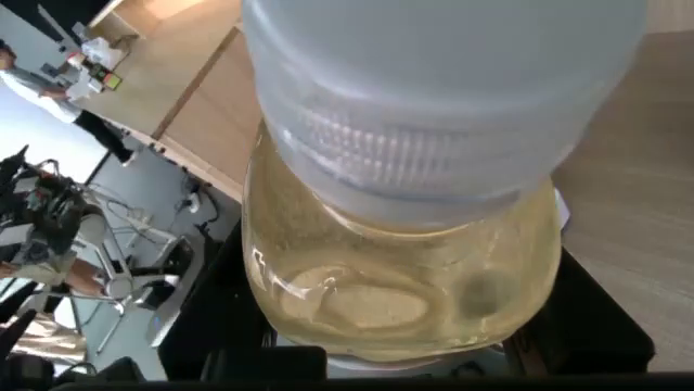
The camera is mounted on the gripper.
From the camera, how far is pixel (644, 280)?
Answer:
Roughly 0.361 meters
I want to know how far pixel (677, 206) is from the camera.
Answer:
Roughly 0.374 meters
Checking: how far is pixel (624, 274) from my camera right now?
Answer:
Roughly 0.374 meters
What is the distance between the camera and pixel (680, 249)?
Answer:
Roughly 0.357 meters
